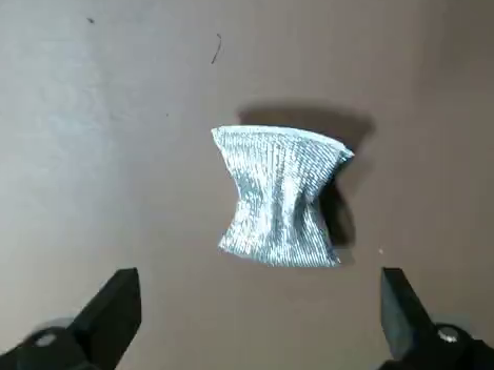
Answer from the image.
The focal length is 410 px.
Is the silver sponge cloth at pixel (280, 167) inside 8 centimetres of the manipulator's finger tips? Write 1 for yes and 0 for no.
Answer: 0
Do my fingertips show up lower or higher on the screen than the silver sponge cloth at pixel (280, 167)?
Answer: lower
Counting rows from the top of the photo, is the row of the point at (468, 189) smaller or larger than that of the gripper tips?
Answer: smaller
